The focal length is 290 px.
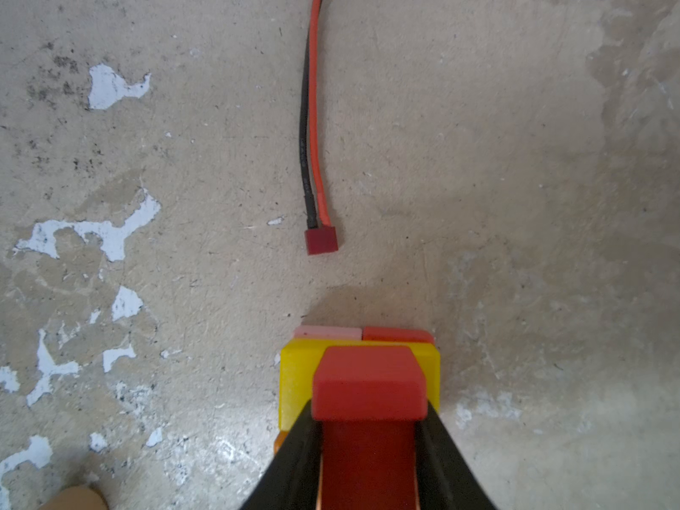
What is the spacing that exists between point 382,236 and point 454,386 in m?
0.07

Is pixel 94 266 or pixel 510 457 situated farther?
pixel 94 266

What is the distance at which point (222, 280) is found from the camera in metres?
0.14

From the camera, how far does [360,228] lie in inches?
5.31

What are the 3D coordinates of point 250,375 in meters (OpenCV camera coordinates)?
(-0.041, 0.052, 0.137)

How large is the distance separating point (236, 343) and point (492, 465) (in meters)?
0.13

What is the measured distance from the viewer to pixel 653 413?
11.9 cm

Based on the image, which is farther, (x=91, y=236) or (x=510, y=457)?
(x=91, y=236)

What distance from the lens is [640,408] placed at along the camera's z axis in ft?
0.39

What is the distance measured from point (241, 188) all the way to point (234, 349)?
70 mm

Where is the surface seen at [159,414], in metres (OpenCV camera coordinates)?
(-0.082, 0.068, 0.141)

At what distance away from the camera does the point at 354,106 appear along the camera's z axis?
0.451 ft

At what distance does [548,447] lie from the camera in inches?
4.86

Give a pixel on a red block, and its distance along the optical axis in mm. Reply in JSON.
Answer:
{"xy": [368, 381], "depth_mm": 74}

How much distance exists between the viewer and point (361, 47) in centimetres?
13.8

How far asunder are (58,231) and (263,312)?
0.342ft

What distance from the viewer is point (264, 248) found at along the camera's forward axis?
13.9 cm
